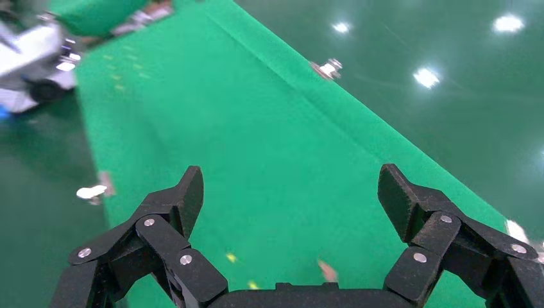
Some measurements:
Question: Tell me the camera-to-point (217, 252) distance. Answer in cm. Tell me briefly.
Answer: It's roughly 48.8 cm from the lens.

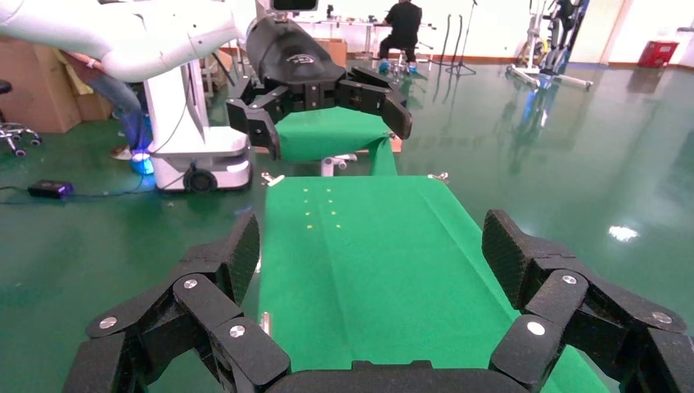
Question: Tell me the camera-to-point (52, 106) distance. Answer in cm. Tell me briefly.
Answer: It's roughly 260.0 cm from the lens.

